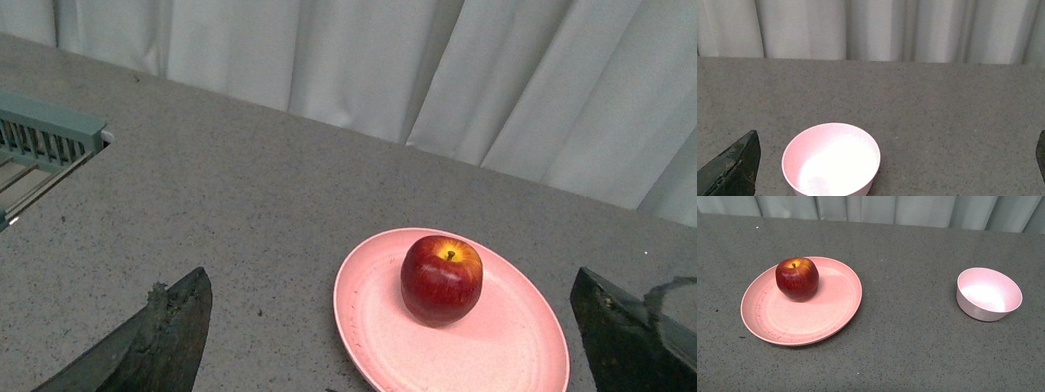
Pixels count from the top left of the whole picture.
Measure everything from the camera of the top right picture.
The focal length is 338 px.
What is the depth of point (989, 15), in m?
0.70
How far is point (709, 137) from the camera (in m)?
0.52
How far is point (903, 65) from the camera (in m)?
0.70
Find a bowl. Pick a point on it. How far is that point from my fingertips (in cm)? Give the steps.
Where the fingertips would meet: at (891, 138), depth ≈ 10.0 cm
Bowl: at (832, 166), depth ≈ 46.3 cm
Forward = object depth − fingertip depth = 46.3 − 10.0 = 36.3 cm
Right of the fingertips ≈ -5.2 cm
Down from the fingertips ≈ 11.9 cm
Straight-line distance = √(forward² + right² + down²) = √(36.3² + (-5.2)² + 11.9²) = 38.6 cm
